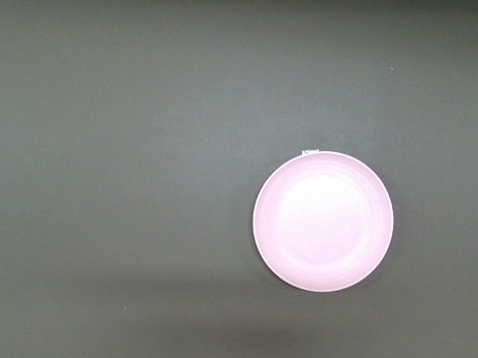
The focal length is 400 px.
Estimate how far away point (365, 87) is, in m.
0.568
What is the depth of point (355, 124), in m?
0.572
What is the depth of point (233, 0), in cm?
55.8
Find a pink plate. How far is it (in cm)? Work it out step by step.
Pixel: (323, 221)
Edge pixels: (273, 272), (373, 171)
Apparent size = sqrt((373 - 273)**2 + (272 - 171)**2) = 142 px
True size ~ 19.9 cm
Depth = focal length * true size / apparent size = 400 * 19.9 / 142 = 56.1 cm
